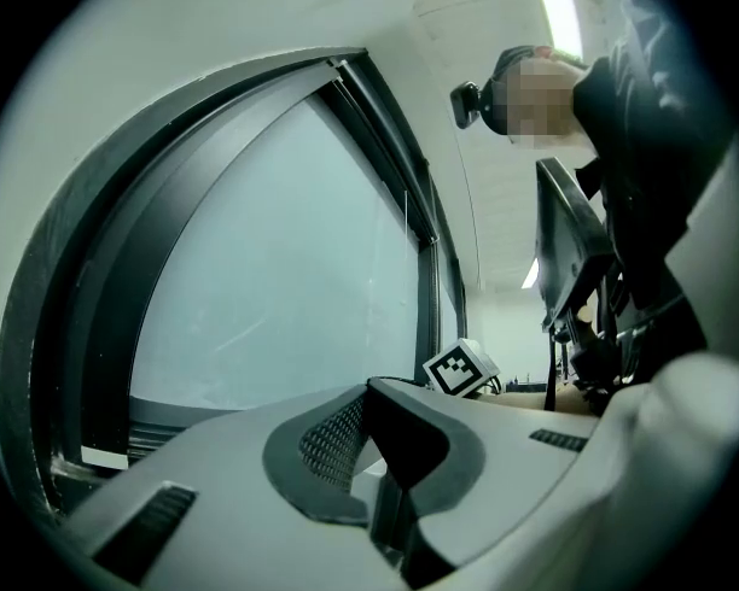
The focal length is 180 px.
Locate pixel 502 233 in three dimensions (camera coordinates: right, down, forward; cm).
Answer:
(159.8, -74.6, 185.3)

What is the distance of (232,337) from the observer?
0.615 ft

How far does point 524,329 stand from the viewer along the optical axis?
8.153 ft

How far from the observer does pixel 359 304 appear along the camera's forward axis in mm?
425

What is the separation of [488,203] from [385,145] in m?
1.625

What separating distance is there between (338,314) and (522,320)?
3451 mm

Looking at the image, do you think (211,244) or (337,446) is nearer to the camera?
(337,446)

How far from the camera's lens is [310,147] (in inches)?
12.96

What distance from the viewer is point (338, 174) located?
40.7cm

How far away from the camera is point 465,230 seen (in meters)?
1.925

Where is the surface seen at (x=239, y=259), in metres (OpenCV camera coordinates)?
(-0.169, -0.047, 0.205)

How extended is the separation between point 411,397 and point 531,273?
3373 millimetres

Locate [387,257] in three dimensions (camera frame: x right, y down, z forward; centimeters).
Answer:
(5.7, -12.3, 57.9)

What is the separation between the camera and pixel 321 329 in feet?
1.048

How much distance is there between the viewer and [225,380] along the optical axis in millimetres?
169

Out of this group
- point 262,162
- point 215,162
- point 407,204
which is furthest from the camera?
point 407,204

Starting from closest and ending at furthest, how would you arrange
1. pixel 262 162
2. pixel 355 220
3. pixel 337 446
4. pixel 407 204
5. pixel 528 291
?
1. pixel 337 446
2. pixel 262 162
3. pixel 355 220
4. pixel 407 204
5. pixel 528 291

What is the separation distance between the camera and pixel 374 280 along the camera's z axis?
49.7 cm

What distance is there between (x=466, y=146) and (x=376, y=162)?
1199 mm

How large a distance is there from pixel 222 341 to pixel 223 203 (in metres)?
0.178

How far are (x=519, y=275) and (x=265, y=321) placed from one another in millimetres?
3454

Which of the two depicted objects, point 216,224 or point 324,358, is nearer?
point 216,224

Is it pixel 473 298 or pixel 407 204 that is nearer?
pixel 407 204
